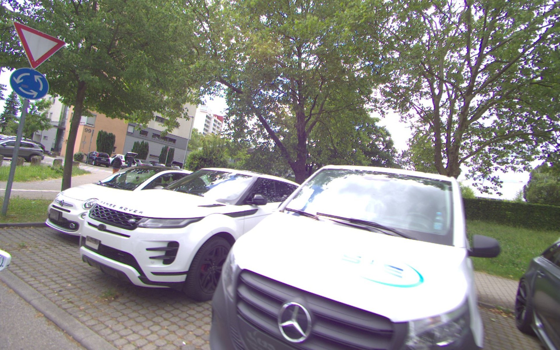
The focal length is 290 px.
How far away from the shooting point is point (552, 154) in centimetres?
1554

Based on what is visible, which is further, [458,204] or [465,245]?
[458,204]

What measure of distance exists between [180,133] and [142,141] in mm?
6917

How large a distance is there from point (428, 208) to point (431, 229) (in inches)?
46.2

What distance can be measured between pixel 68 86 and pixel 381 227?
9793 millimetres

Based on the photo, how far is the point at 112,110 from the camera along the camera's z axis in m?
7.83

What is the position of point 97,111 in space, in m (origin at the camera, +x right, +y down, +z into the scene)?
(-5.58, -2.09, 8.76)

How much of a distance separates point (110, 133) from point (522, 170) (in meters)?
41.9

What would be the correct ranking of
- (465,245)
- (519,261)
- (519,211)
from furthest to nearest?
(519,211) → (519,261) → (465,245)

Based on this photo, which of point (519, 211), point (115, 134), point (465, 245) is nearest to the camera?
point (465, 245)

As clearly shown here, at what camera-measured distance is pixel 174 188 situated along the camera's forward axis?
4795 mm

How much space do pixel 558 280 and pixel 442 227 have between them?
6.13 ft

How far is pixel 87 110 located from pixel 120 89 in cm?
141

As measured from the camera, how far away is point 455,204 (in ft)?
8.16

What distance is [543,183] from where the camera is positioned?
25600 millimetres

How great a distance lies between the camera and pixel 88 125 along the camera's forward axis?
39.2 metres

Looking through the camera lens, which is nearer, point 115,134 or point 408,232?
point 408,232

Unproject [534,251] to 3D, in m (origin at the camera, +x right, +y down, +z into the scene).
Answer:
(8.00, 2.09, 9.10)

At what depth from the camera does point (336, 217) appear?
253cm

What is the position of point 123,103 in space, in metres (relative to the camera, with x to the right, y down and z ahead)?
(-4.92, -2.37, 8.96)

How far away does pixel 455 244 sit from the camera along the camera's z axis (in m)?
2.14

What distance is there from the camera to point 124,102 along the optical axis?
26.8 ft

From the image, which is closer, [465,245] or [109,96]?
[465,245]
